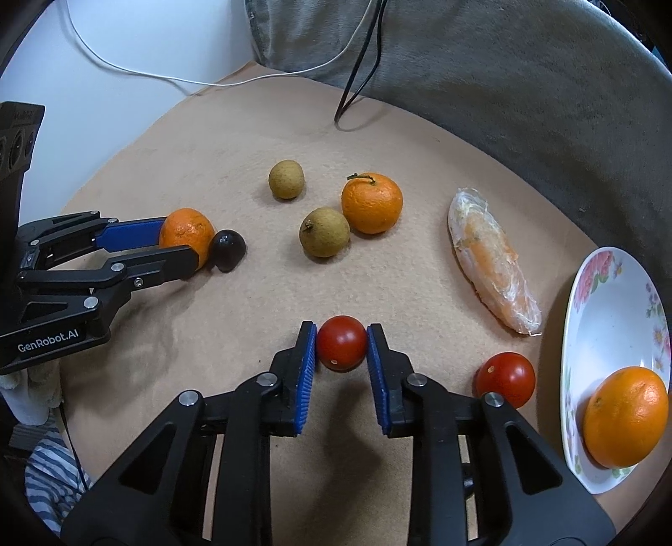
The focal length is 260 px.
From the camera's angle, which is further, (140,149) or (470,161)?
(140,149)

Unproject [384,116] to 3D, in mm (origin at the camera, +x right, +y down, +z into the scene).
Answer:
(44, -142, 215)

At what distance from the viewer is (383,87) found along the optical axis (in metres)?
0.219

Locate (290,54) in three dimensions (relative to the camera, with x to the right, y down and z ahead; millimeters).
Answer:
(-64, -280, 255)

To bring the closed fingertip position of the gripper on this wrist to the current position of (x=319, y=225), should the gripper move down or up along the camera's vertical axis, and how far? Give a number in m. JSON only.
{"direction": "up", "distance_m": 0.057}

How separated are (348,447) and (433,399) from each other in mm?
60

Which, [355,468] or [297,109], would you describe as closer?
[355,468]

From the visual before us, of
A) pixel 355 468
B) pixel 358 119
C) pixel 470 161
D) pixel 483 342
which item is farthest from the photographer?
pixel 358 119

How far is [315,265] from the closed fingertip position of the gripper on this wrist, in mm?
42

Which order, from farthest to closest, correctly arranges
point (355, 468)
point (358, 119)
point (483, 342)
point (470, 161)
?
point (358, 119) → point (470, 161) → point (483, 342) → point (355, 468)

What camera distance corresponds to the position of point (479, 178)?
178 millimetres

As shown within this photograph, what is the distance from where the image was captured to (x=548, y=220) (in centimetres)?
15.9

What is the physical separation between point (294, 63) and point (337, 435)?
39.1 cm

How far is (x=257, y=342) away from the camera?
0.410 feet

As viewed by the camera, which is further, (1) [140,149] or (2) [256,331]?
(1) [140,149]

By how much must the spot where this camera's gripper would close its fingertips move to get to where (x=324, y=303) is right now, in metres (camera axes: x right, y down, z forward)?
(-0.008, -0.016, 0.006)

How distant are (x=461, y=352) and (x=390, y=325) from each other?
4.2 cm

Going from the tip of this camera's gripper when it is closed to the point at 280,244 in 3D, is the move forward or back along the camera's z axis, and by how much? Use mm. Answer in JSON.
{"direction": "forward", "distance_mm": 24}

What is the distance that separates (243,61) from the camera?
0.941 feet

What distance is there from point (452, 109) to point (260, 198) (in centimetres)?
18.6

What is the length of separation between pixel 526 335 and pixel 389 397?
0.356ft

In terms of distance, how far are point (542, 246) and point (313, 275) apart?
0.545ft

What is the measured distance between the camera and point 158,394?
10.6cm

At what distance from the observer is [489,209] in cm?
16.3

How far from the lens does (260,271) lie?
0.474ft

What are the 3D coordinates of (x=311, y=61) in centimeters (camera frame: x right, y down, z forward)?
(-3.4, -25.6, 25.0)

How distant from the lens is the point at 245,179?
0.180 m
